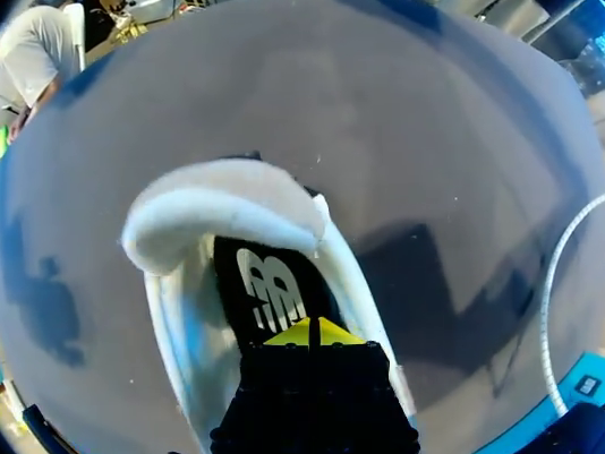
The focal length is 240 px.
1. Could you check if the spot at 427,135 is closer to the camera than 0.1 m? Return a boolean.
False
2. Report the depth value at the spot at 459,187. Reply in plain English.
The camera is 0.169 m from the spot at 459,187.
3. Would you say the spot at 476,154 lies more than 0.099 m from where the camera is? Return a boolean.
True
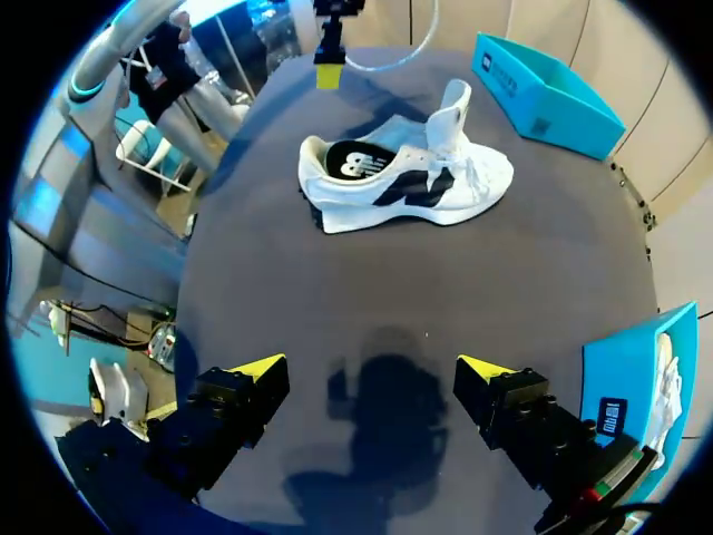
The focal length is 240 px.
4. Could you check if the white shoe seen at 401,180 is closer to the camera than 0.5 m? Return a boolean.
True
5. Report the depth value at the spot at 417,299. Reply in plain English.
The camera is 0.275 m from the spot at 417,299.
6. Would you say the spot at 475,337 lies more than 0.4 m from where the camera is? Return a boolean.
False
